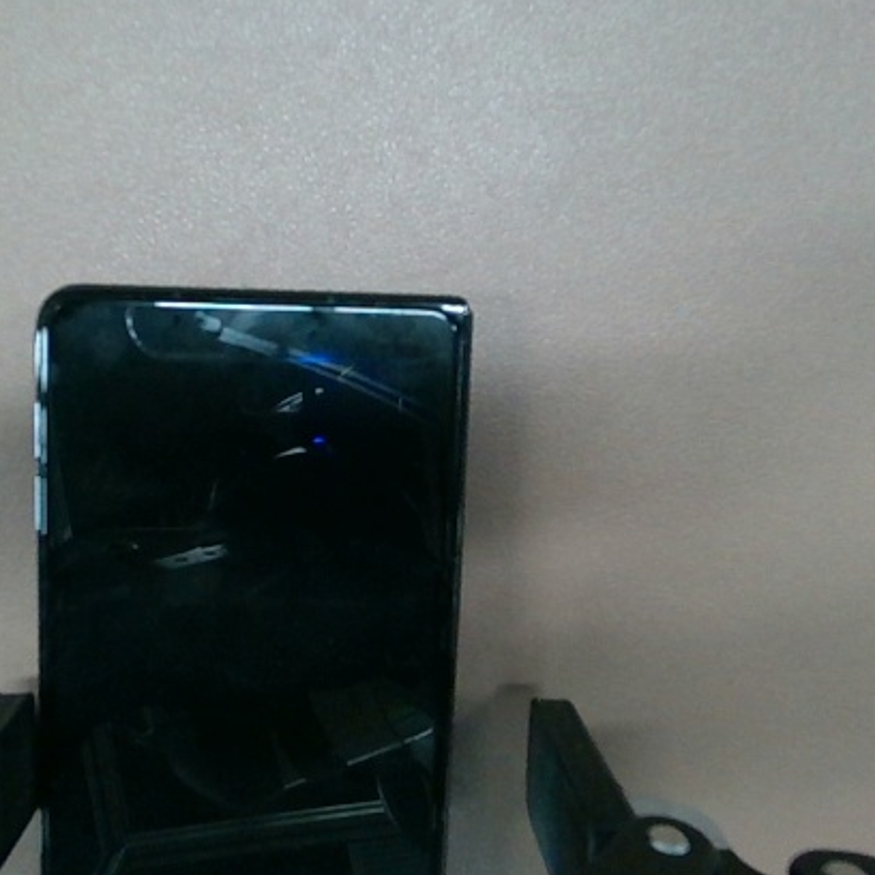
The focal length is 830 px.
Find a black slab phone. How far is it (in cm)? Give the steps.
Location: (254, 451)
Endpoints: (41, 597), (455, 597)
Apparent size = 455 - 41 = 414 px
Real size ~ 6.7 cm
Depth = focal length * real size / apparent size = 830 * 6.7 / 414 = 13.4 cm
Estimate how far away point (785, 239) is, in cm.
14.2
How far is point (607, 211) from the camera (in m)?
0.141
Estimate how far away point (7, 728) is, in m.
0.137
